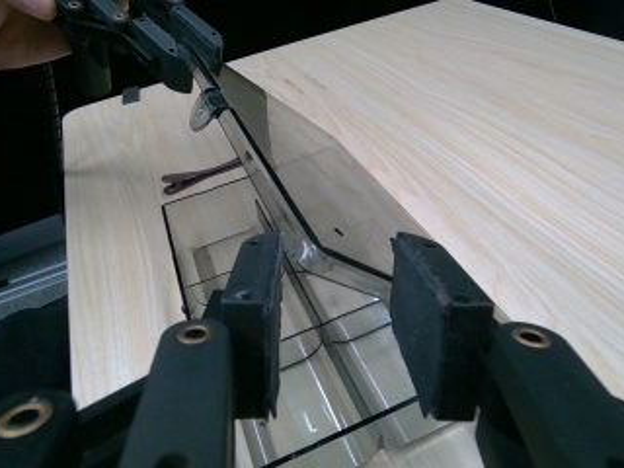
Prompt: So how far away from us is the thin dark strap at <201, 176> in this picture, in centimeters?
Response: The depth is 36.9 cm.

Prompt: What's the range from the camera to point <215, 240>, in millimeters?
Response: Roughly 308 mm.

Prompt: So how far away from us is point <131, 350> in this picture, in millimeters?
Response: I'd say 245 mm.

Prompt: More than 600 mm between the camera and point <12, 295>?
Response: yep

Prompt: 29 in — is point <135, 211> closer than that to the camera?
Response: yep

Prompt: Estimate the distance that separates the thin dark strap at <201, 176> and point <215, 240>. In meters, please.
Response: Around 0.087 m.

